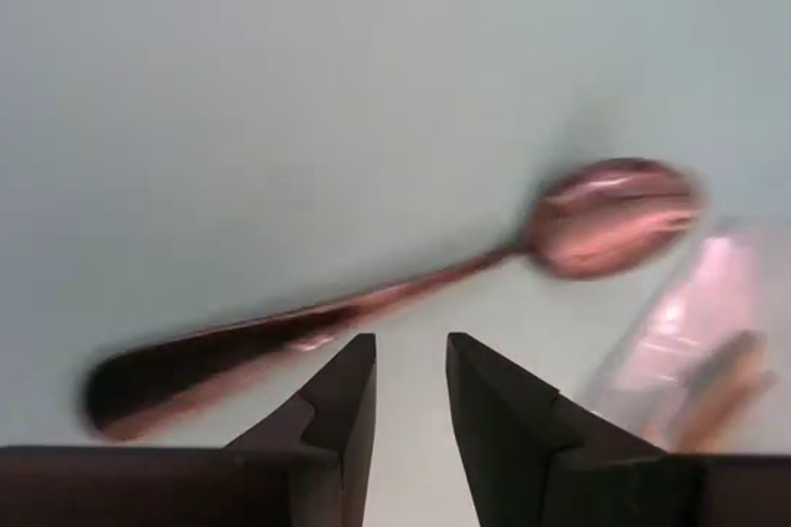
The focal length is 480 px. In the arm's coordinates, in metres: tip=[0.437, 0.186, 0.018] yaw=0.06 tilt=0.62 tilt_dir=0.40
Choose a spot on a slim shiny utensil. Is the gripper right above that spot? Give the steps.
Slim shiny utensil: at (170, 386)
Spot straight below the gripper: (346, 325)
Gap right in the image: about -0.047 m
Gap up in the image: about -0.008 m
Image right, in the arm's axes = (cos(yaw), sin(yaw)) = (cos(0.06), sin(0.06)) = (0.998, 0.060)
Image up, in the arm's axes = (-sin(yaw), cos(yaw)) = (-0.060, 0.998)
Move = gap right * image right + gap up * image up = -0.047 * (0.998, 0.060) + (-0.008) * (-0.060, 0.998) = (-0.046, -0.011) m
New position = tip + move = (0.437, 0.186) + (-0.046, -0.011) = (0.391, 0.175) m
Length of the move = sqrt((-0.046)^2 + (-0.011)^2) = 0.047 m
Lined up (within 0.02 m)? 0.047 >= 0.02, so no
